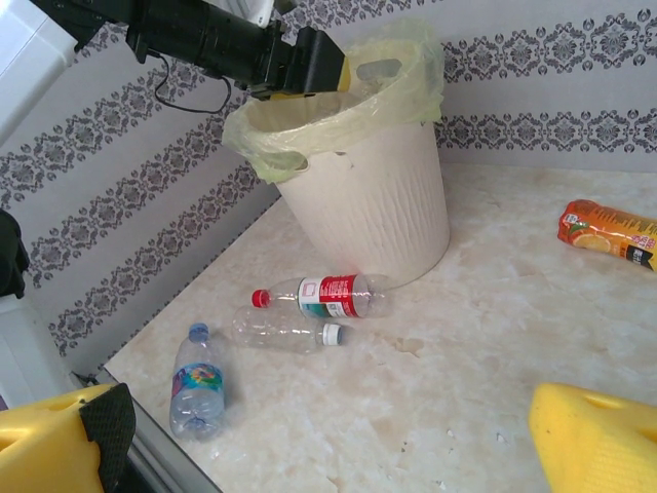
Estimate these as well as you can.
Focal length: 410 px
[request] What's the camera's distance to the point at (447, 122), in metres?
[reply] around 0.774 metres
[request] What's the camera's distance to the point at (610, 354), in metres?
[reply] around 0.440 metres
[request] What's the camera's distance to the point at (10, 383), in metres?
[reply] around 0.403 metres
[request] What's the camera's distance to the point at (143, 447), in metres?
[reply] around 0.584 metres
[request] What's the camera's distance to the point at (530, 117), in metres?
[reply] around 0.670 metres
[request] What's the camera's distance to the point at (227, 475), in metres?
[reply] around 0.501 metres
